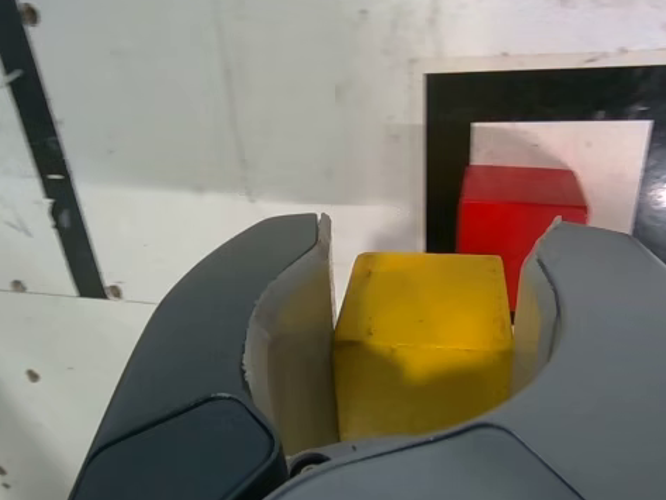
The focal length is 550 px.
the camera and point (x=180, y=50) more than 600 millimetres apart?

no

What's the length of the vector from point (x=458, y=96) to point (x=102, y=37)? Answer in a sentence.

Measured in 3D, the distance from point (x=458, y=96) to point (x=102, y=37) is 150 millimetres.

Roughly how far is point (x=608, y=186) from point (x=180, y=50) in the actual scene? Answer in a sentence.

Point (x=180, y=50) lies at a distance from point (x=608, y=186) of about 177 millimetres.

